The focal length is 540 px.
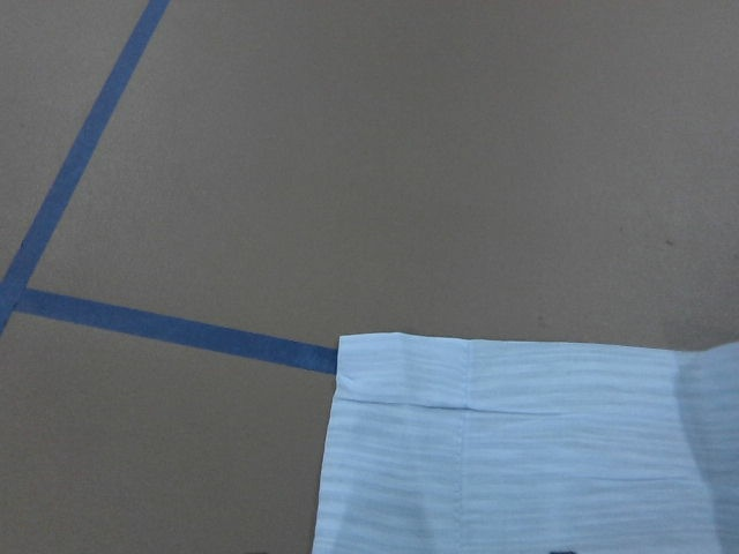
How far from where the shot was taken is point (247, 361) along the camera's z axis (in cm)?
19.9

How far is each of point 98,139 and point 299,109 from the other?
0.091m

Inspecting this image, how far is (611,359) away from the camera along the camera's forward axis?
0.657ft

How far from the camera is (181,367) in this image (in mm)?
198

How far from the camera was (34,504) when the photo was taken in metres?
0.178

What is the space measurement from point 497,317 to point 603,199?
7.6 centimetres

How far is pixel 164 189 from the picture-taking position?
230 millimetres

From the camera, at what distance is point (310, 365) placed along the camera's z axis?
200mm

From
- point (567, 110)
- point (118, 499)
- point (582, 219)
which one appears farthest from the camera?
point (567, 110)

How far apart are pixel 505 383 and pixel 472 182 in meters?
0.090

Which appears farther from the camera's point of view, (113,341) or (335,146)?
(335,146)

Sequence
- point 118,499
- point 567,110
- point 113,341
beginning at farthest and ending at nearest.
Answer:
1. point 567,110
2. point 113,341
3. point 118,499

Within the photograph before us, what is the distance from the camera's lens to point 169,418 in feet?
0.624

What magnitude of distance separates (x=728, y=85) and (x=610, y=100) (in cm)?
6.3

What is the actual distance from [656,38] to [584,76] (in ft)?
0.167

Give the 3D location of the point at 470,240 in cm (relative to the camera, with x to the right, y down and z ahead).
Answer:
(4.2, -1.6, 22.3)

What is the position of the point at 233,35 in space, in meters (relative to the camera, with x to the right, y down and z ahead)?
(-0.068, -0.123, 0.269)

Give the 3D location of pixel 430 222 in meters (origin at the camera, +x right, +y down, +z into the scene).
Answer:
(0.025, -0.024, 0.226)

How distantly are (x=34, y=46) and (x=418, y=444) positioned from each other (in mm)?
261

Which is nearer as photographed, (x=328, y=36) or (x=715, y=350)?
(x=715, y=350)

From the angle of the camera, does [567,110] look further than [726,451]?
Yes

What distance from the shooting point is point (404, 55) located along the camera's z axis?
0.266 meters

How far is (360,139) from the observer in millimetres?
244
